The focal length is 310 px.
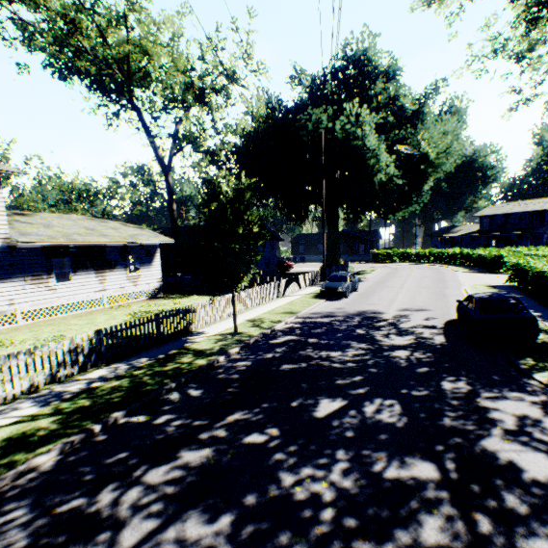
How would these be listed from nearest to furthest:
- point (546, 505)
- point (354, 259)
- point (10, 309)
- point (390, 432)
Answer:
point (546, 505) < point (390, 432) < point (10, 309) < point (354, 259)

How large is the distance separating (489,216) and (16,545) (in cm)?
6905

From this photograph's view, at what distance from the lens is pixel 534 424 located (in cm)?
617

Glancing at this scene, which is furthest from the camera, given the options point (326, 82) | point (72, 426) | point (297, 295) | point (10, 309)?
point (326, 82)

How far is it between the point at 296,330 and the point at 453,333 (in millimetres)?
6588

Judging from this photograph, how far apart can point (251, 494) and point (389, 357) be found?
691 cm

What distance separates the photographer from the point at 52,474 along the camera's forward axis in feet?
18.0

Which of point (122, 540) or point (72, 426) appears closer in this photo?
point (122, 540)

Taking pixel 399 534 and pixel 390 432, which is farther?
pixel 390 432

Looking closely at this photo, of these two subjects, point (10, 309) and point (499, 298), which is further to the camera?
point (10, 309)

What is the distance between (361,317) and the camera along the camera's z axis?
52.3ft

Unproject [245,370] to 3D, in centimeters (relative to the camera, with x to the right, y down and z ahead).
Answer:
(-90, 309, 974)

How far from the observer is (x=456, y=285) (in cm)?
2531

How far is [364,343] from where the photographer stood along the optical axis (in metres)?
11.8

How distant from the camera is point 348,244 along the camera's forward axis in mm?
72741

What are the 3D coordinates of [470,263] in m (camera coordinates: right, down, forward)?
(27.22, -1.38, 42.00)

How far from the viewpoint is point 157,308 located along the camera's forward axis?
65.7ft

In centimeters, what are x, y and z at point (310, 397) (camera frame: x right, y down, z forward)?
(95, 318, 778)

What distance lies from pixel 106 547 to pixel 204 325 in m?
11.4

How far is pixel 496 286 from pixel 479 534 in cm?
2453

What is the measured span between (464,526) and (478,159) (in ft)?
268

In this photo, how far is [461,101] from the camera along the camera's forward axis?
7570 centimetres

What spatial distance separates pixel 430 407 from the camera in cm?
698
